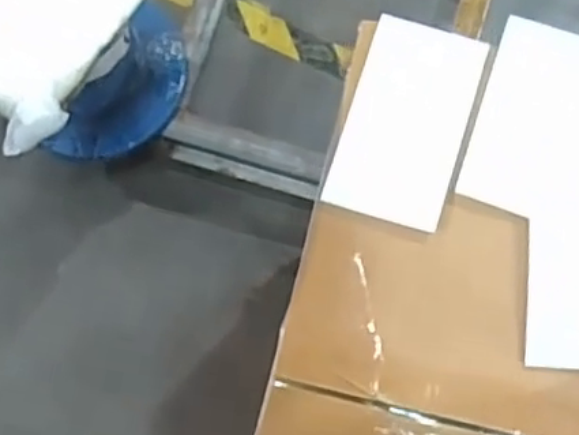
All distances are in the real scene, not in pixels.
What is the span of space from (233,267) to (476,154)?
0.643 m

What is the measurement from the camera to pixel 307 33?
122.6 cm

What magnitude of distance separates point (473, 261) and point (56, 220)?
75.2cm

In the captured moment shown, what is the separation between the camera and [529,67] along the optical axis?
1.885 feet

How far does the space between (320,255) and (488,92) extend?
6.53 inches

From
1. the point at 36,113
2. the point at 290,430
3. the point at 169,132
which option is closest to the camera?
the point at 290,430

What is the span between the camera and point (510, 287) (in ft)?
1.765

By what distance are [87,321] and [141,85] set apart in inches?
12.92

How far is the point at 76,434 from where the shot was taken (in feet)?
3.563

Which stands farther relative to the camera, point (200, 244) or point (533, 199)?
point (200, 244)

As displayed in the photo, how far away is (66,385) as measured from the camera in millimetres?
1103

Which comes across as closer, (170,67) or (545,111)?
(545,111)

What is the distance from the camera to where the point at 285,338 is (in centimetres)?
53.8

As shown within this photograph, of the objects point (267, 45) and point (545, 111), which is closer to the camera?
point (545, 111)

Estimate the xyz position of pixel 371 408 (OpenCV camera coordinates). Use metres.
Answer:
(0.053, 0.123, 0.524)

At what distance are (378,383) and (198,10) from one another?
71.5 cm

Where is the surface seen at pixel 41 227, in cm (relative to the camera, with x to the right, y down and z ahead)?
(-33.9, 1.3, 115.1)

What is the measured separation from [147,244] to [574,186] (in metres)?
0.724

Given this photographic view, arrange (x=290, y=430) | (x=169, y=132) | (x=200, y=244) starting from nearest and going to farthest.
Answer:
(x=290, y=430) < (x=169, y=132) < (x=200, y=244)

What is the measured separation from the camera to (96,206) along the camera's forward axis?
3.783ft

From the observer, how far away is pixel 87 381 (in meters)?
1.109

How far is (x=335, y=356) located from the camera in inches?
20.94

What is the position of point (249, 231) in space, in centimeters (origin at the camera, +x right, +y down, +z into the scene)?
(-5.5, 1.9, 116.3)
